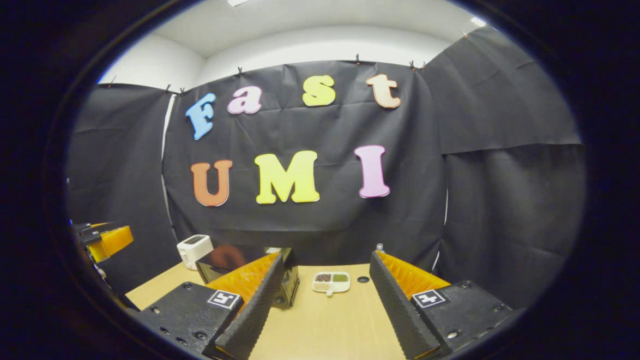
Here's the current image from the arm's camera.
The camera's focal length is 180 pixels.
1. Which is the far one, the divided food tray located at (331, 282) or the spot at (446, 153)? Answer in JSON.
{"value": "spot at (446, 153)"}
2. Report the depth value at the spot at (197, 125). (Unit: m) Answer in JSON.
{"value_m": 0.942}
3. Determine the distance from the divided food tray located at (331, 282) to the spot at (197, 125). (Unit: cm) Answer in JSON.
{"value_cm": 133.9}
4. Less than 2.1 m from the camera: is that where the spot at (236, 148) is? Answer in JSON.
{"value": true}
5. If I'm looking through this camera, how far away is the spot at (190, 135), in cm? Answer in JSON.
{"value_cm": 95.9}
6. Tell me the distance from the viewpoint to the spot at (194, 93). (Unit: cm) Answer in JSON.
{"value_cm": 94.4}
